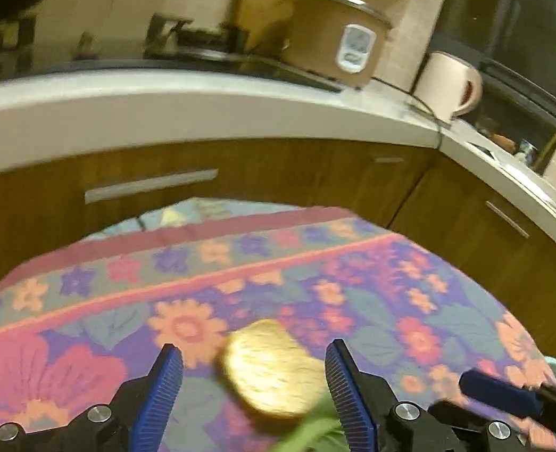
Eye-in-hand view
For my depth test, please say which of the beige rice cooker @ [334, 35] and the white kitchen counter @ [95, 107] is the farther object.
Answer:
the beige rice cooker
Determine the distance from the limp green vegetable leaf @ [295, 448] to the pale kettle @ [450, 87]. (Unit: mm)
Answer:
approximately 1083 mm
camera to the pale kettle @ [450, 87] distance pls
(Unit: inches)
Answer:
approximately 34.7 in
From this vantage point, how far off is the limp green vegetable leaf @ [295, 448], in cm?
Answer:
approximately 13.7 cm
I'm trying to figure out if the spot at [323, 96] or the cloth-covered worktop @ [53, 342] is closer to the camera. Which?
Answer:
the cloth-covered worktop @ [53, 342]
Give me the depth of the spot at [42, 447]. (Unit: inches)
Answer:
approximately 2.1 in
